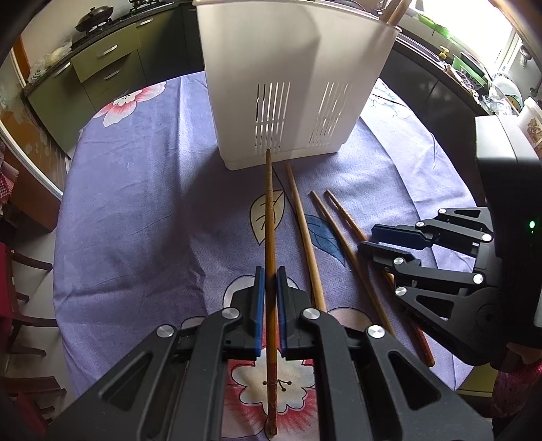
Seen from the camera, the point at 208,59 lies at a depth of 3.6 in.
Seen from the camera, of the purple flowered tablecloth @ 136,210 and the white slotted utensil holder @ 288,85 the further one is the purple flowered tablecloth.
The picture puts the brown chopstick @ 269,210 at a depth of 5.6 in.
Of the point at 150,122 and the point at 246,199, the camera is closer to the point at 246,199.
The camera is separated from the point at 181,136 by 8.5 in.
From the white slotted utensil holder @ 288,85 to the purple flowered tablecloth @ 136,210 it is 7.0 in.
